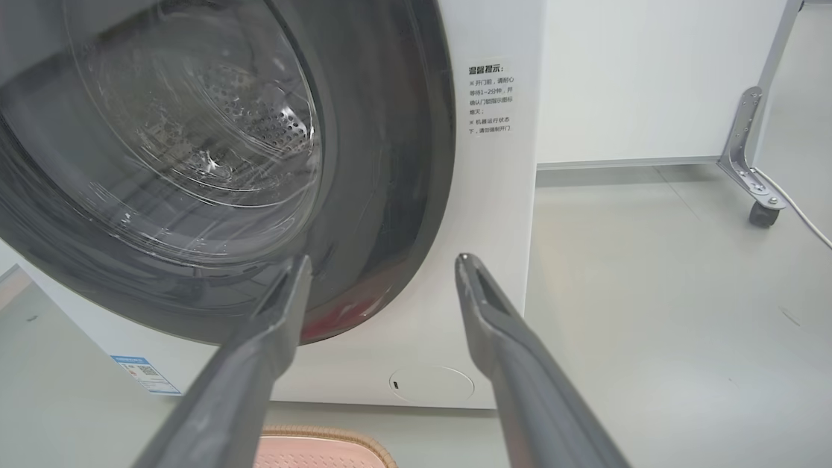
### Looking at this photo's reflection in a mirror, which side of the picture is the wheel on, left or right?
left

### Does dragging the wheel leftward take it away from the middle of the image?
no

